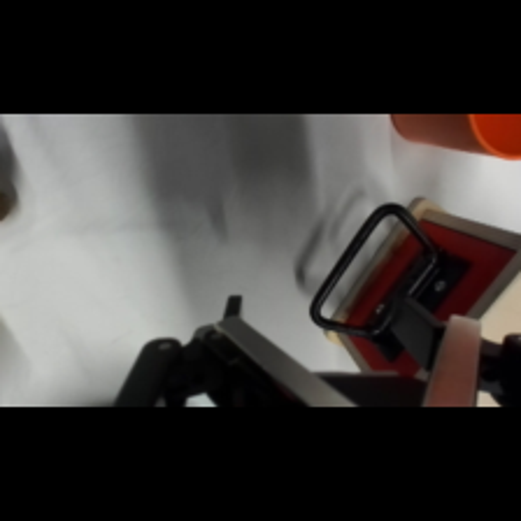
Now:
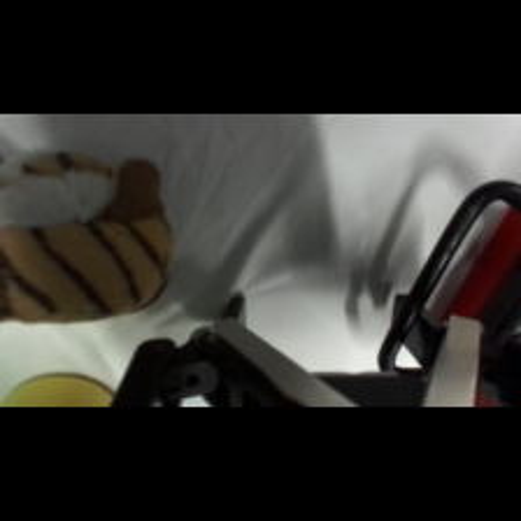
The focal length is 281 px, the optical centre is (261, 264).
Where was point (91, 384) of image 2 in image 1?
out of view
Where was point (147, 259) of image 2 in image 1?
out of view
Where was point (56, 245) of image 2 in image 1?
out of view
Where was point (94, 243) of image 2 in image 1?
out of view
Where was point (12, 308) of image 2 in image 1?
out of view
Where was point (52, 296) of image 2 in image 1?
out of view
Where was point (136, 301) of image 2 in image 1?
on the gripper
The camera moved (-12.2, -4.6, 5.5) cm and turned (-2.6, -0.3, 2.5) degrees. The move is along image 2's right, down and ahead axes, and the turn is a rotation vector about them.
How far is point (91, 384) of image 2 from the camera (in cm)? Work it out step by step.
In image 1: out of view, so can't triangulate
Estimated depth ≈ 14.7 cm
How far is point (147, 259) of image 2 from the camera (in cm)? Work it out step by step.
In image 1: out of view, so can't triangulate
Estimated depth ≈ 8.5 cm
